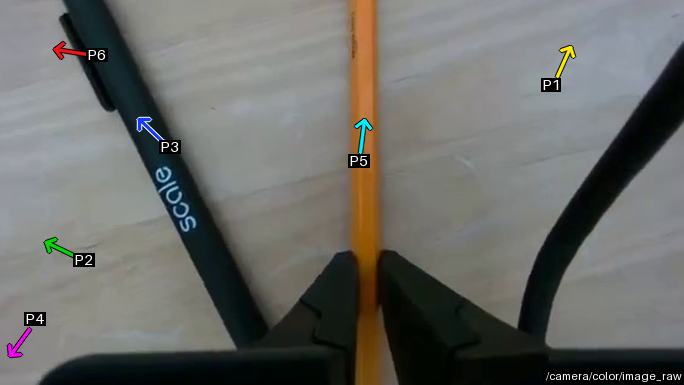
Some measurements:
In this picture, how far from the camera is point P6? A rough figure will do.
96 mm.
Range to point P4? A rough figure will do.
96 mm.
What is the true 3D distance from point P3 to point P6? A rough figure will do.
30 mm.
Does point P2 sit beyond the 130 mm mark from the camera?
No.
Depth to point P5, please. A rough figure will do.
95 mm.
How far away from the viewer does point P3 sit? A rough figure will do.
92 mm.
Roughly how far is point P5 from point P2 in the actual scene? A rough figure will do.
87 mm.
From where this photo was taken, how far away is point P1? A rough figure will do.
97 mm.
